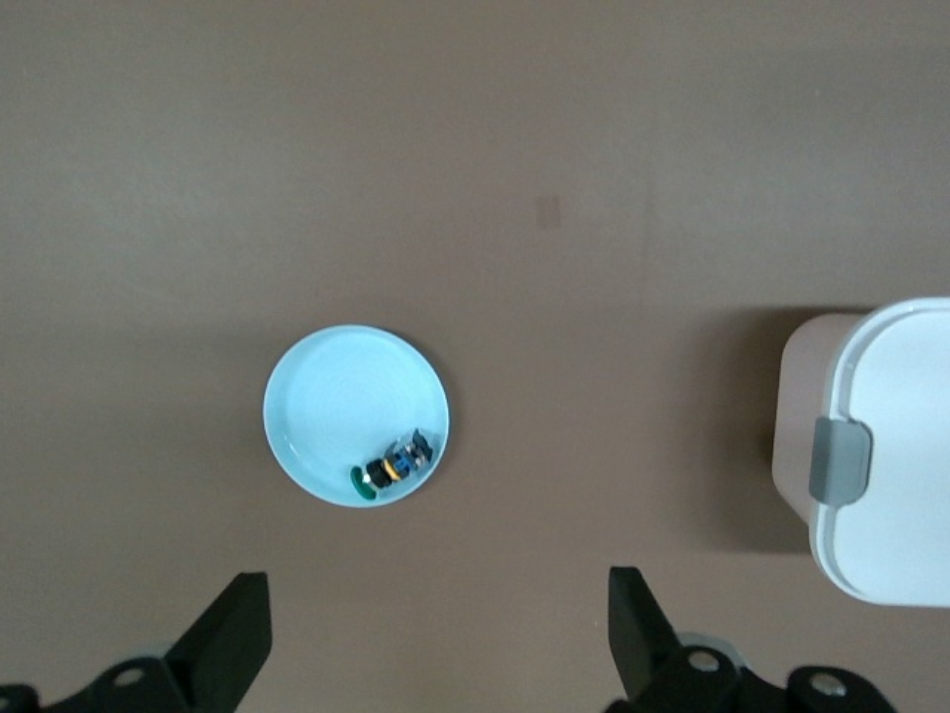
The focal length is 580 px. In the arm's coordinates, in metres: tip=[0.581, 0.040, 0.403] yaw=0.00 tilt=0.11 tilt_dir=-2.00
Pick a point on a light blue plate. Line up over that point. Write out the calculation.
Light blue plate: at (351, 386)
Spot straight below the gripper: (487, 348)
Gap right in the picture ≈ -0.138 m
Gap up in the picture ≈ -0.036 m
Picture right, in the arm's axes = (cos(yaw), sin(yaw)) = (cos(0.00), sin(0.00)) = (1.000, 0.000)
Picture up, in the arm's axes = (-sin(yaw), cos(yaw)) = (0.000, 1.000)
Move = gap right · picture right + gap up · picture up = -0.138 · (1.000, 0.000) + (-0.036) · (0.000, 1.000) = (-0.138, -0.036) m
New position = tip + move = (0.581, 0.040) + (-0.138, -0.036) = (0.443, 0.004) m
Distance to move = √((-0.138)² + (-0.036)²) = 0.143 m
Lined up before the move (within 0.02 m)? 0.143 ≥ 0.02, so no
